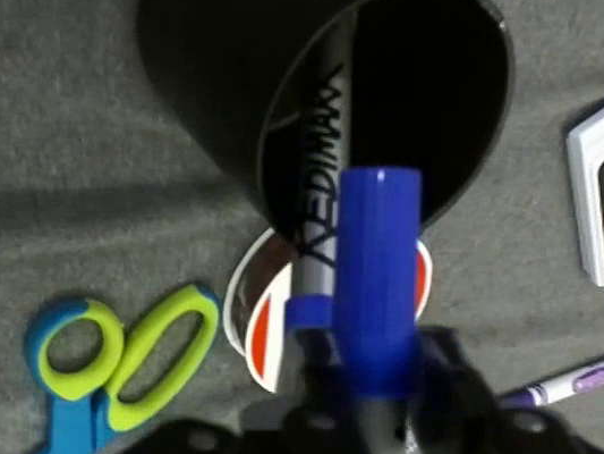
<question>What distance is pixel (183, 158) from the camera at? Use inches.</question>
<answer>12.8</answer>
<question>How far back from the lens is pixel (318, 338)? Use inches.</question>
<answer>6.3</answer>
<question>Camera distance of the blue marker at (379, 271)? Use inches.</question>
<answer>6.6</answer>
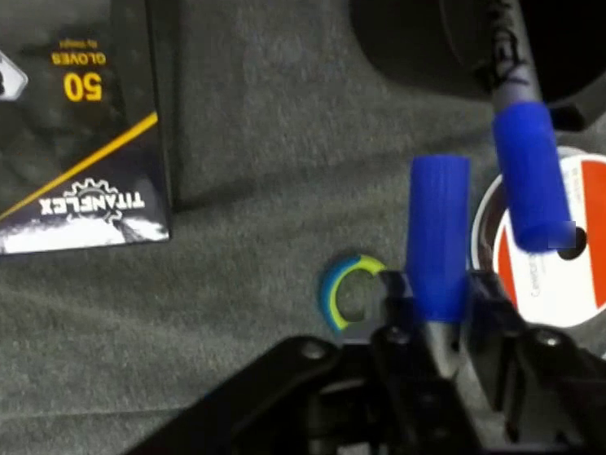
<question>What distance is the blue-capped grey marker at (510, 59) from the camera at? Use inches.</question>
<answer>7.9</answer>
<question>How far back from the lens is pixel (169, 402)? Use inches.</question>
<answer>12.6</answer>
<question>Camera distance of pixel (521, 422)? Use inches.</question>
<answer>4.9</answer>
